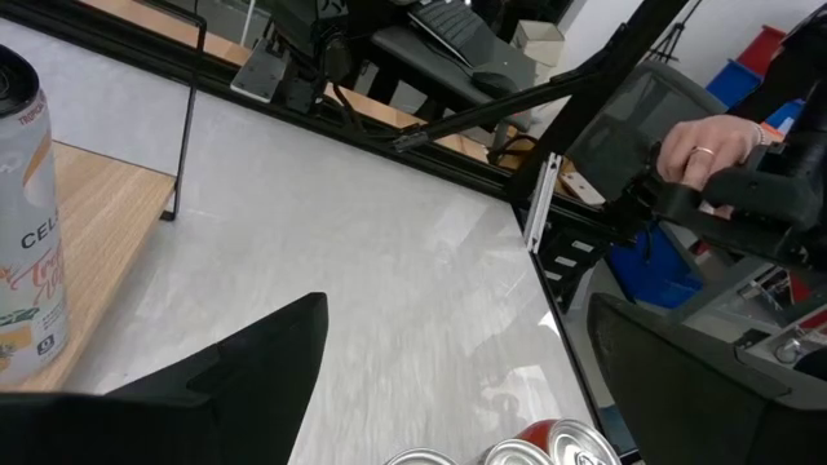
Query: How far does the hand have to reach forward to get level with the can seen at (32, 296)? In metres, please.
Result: about 0.060 m
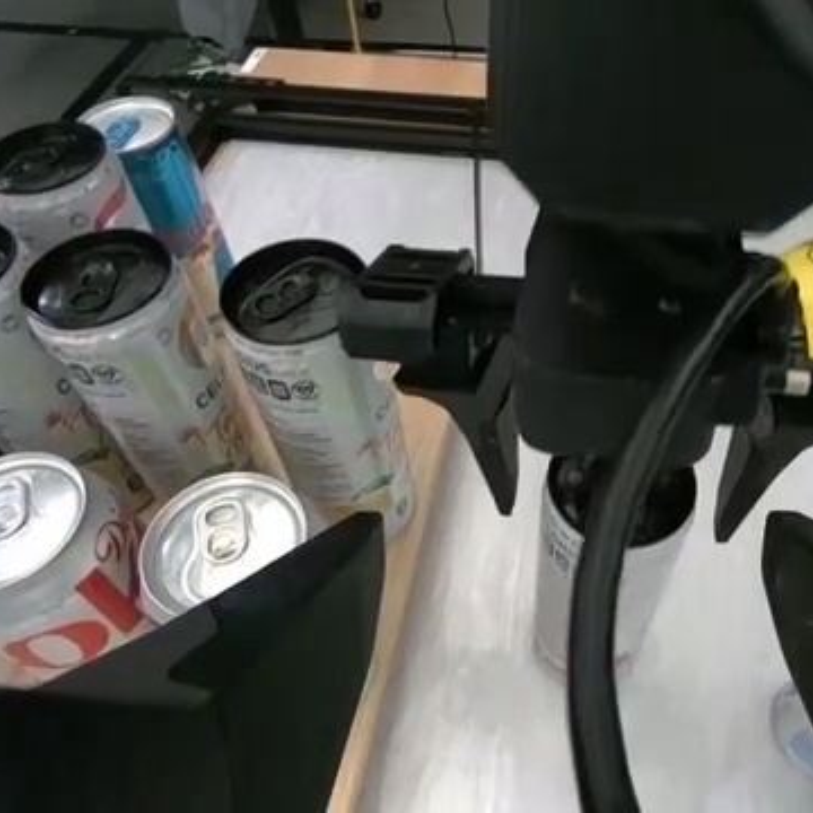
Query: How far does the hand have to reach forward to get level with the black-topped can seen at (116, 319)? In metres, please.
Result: about 0.156 m
